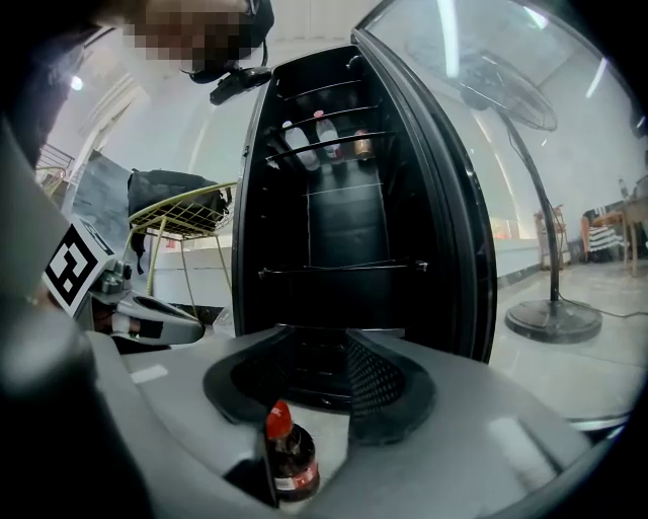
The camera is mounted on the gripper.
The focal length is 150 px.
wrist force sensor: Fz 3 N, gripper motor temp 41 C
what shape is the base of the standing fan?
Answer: It's a round, flat disc.
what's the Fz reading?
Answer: 3 N
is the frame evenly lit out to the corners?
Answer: No, the corners fall off to black around the fisheye view.
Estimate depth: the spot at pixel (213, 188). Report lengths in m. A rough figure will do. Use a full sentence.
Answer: Along the camera's viewing axis, the spot at pixel (213, 188) is 0.37 meters out.
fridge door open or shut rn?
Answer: open
